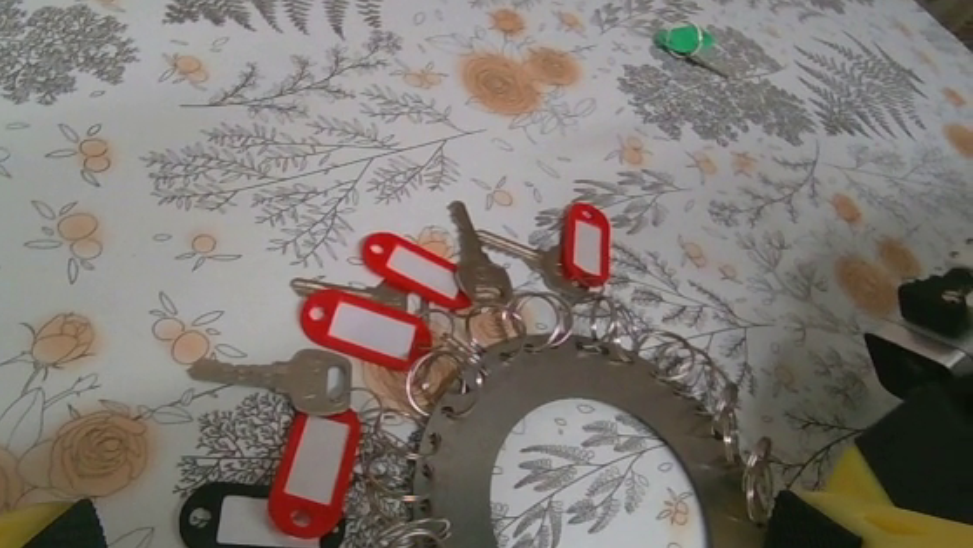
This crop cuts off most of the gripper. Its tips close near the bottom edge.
> The green key at (680, 39): how do the jaws need to move on all three axes to get there?
A: right 6 in, up 1 in, forward 15 in
B: left 6 in, down 1 in, forward 15 in
C: right 6 in, down 1 in, forward 15 in
D: left 6 in, up 1 in, forward 15 in
A
> How far sideways must you move the gripper to be aligned with the black-tagged key at (232, 520)?
A: left 2 in
B: right 2 in
A
